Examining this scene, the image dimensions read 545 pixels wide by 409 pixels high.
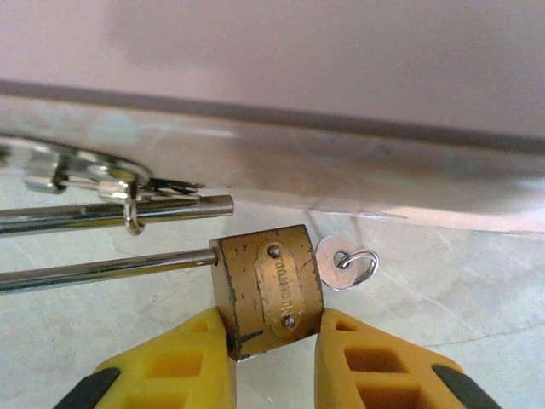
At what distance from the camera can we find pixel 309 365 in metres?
0.11

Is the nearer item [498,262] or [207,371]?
[207,371]

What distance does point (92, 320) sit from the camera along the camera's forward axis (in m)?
0.11

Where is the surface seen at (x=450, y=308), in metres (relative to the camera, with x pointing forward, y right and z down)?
(0.106, 0.058, 0.033)

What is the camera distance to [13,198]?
0.12 m

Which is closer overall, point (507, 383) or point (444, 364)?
point (444, 364)

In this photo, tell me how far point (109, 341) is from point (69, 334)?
0.048 ft

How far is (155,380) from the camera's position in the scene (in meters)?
0.06

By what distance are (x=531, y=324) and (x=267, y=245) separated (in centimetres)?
8.9

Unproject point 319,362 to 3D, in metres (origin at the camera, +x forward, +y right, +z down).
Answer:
(0.079, 0.012, 0.037)

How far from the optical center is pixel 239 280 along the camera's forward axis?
82 mm

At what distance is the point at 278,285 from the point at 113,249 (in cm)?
6.5

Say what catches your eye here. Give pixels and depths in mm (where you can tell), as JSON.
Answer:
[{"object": "small brass padlock", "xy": [268, 290], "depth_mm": 83}, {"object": "silver key", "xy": [340, 260], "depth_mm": 109}, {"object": "long silver shackle", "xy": [103, 271], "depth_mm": 76}, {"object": "pink tin", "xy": [281, 69]}]

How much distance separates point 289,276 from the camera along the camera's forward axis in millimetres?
85

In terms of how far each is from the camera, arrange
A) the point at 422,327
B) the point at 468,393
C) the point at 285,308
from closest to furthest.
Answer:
the point at 468,393, the point at 285,308, the point at 422,327

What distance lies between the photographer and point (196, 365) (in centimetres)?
6.9

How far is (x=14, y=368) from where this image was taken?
0.375 feet

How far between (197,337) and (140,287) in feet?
0.15
